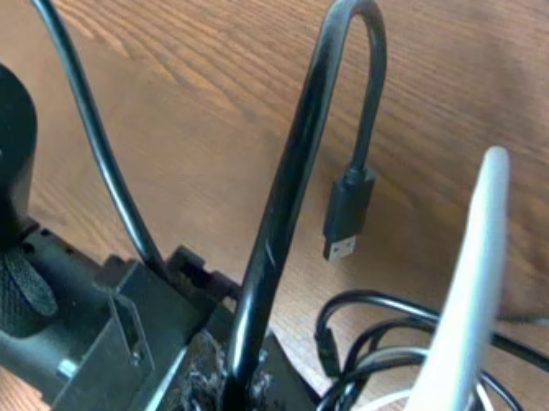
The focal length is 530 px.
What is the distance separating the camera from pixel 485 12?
1.511 ft

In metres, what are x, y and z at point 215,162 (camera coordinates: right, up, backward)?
(-0.057, 0.040, -0.496)

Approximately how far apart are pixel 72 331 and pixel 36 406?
1.122 feet

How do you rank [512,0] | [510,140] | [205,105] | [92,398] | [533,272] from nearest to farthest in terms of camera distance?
[92,398] → [533,272] → [510,140] → [512,0] → [205,105]

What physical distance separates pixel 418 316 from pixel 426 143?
13.9 centimetres

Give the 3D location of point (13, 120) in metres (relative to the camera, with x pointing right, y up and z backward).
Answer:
(-0.082, 0.027, -0.159)

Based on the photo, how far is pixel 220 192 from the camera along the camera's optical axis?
1.595 ft

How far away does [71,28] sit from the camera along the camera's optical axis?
0.599 metres

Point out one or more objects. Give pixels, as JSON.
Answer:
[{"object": "white strand", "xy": [464, 321]}, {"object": "USB plug", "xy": [346, 213]}]

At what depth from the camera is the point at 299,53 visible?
19.75 inches

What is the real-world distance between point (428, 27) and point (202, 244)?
0.275 metres

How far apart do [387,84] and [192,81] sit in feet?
0.627

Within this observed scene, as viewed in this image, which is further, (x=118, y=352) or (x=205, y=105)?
(x=205, y=105)

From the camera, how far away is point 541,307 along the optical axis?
39.2cm

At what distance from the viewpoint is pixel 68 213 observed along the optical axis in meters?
0.530

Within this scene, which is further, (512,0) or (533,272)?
(512,0)

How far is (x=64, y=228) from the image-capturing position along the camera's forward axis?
1.727 feet

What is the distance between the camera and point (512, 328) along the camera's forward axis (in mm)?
394
